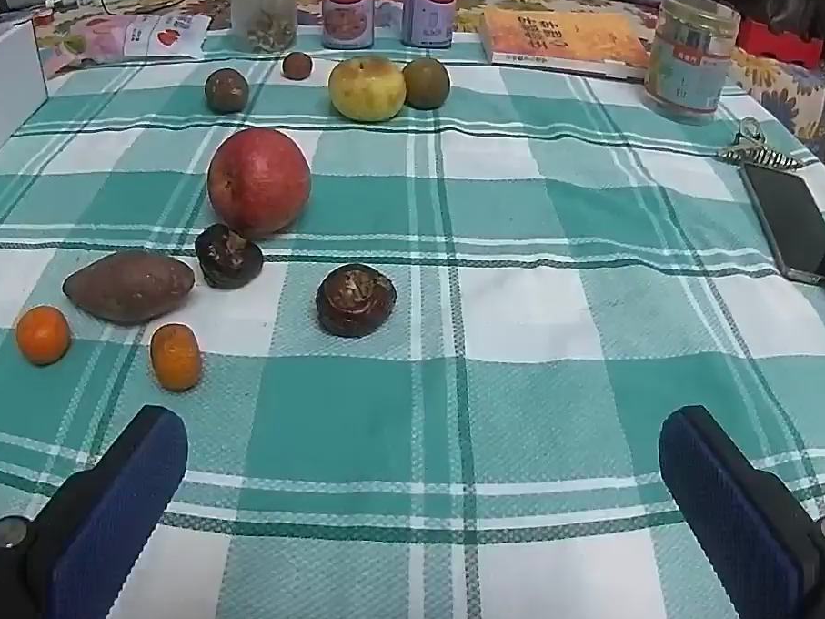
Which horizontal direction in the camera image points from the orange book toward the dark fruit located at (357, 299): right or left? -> Left.
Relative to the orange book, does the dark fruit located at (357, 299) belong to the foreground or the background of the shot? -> The foreground.
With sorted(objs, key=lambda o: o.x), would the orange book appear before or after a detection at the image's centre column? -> After.
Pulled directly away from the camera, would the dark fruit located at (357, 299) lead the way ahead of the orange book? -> No.
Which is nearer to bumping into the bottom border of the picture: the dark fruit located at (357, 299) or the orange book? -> The dark fruit.
